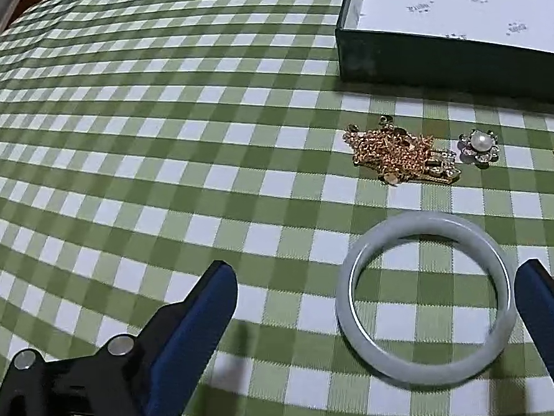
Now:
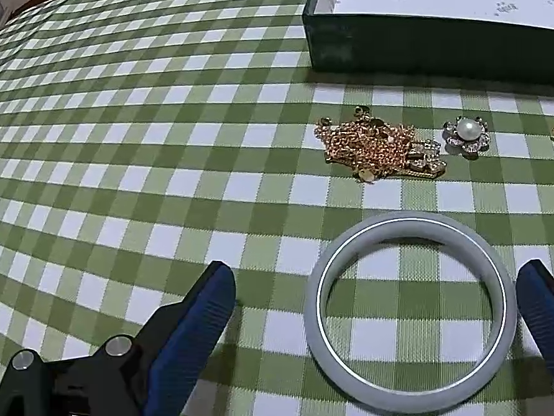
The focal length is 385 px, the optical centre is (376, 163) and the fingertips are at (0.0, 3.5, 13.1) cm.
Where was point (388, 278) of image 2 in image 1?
[408, 269]
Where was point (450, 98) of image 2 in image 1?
[465, 112]
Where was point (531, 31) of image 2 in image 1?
[540, 55]
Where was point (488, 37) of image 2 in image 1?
[501, 57]
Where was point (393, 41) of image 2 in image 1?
[415, 58]
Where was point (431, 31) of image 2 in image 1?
[450, 50]
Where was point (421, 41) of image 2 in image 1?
[441, 59]
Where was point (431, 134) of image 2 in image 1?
[448, 144]
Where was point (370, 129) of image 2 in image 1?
[394, 137]
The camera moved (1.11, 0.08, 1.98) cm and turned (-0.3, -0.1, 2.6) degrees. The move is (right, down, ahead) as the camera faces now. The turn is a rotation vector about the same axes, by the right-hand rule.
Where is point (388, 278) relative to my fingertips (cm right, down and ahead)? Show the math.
Match in image 1: (408, 269)
Lens distortion: too large to triangulate
Depth ≈ 13.0 cm
Right of the camera = (x − centre x) × depth / focal length = (388 − 376) × 13.0 / 385 = 0.4 cm
Down from the camera = (y − centre y) × depth / focal length = (278 − 163) × 13.0 / 385 = 3.9 cm
From the fingertips = (right, down, depth) − fingertips = (0.4, 3.9, 13.0) − (0.0, 3.5, 13.1) = (0.4, 0.4, -0.1) cm
If I closed now, would that point be between the fingertips? yes
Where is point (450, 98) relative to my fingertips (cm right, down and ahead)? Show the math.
Match in image 1: (465, 112)
Lens distortion: small
Corrected for the turn = (465, 112) rotated by (0.3, 0.1, -2.6) degrees = (463, 106)
Parallax in x = 463 − 450 = 13 px
Pixels from centre = 463 − 376 = 87 px
Depth = (focal length × move right − pixels from centre × move ahead) / parallax = (385 × 1.11 − 87 × 1.98) / 13 = (427.35 − 172.26) / 13 = 255.09 / 13 = 19.6 cm
Right of the camera = (x − centre x) × depth / focal length = (450 − 376) × 19.6 / 385 = 3.8 cm
Down from the camera = (y − centre y) × depth / focal length = (98 − 163) × 19.6 / 385 = -3.3 cm
From the fingertips = (right, down, depth) − fingertips = (3.8, -3.3, 19.6) − (0.0, 3.5, 13.1) = (3.8, -6.8, 6.5) cm
If I closed now, would that point be between the fingertips? no
